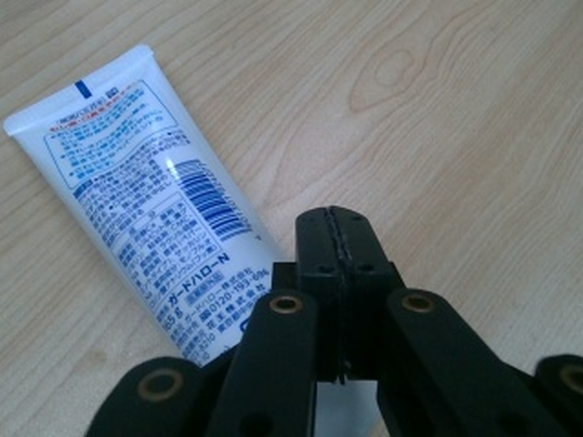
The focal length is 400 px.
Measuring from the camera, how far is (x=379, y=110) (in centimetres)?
17.0

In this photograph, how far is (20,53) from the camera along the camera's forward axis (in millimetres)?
163

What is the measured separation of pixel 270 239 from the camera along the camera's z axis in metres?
0.140

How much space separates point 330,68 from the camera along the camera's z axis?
0.175m

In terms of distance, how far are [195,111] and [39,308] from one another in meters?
0.091

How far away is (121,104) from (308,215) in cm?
8.8

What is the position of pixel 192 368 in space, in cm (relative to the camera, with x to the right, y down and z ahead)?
(-1.5, 2.3, 6.0)

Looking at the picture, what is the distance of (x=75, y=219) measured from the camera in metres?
0.139

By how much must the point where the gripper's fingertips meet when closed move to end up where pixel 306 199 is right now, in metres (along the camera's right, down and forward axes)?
(-0.002, -0.015, 0.038)

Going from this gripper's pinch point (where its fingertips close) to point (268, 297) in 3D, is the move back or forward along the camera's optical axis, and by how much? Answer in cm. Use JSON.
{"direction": "back", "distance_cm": 3.8}

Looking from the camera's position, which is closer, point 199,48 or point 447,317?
point 447,317

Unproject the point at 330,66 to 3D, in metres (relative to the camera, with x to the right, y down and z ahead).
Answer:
(0.017, -0.068, 0.176)

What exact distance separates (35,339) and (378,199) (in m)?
0.128

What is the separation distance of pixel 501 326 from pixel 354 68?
121mm

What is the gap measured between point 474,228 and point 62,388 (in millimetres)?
154

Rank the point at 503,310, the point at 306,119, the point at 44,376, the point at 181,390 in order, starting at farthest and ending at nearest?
the point at 306,119, the point at 503,310, the point at 44,376, the point at 181,390

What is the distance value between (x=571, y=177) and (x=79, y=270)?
19.7 cm

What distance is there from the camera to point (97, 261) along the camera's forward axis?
5.35 inches

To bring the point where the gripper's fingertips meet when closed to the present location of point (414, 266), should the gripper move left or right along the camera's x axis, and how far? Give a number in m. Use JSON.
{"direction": "right", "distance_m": 0.037}

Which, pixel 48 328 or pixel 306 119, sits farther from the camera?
pixel 306 119

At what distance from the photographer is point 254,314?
0.231 feet

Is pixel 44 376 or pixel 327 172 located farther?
pixel 327 172

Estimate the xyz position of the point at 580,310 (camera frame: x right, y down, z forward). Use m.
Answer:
(0.107, 0.034, 0.146)

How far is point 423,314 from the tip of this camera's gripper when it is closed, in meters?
0.047

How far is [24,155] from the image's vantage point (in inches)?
5.77

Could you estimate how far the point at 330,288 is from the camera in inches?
3.10

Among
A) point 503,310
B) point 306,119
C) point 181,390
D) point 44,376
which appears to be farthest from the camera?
point 306,119
